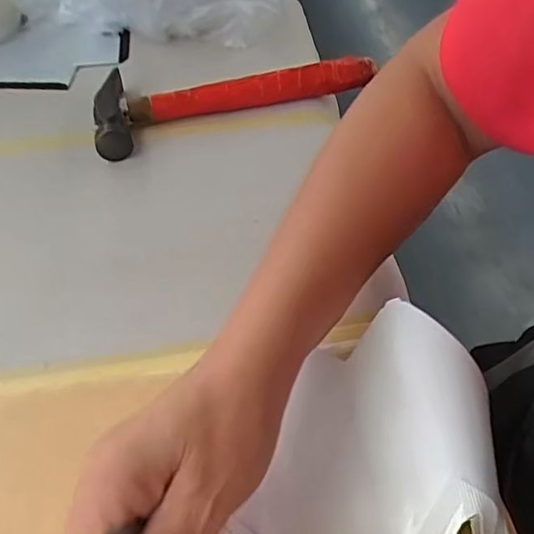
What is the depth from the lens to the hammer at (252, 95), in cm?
50.5
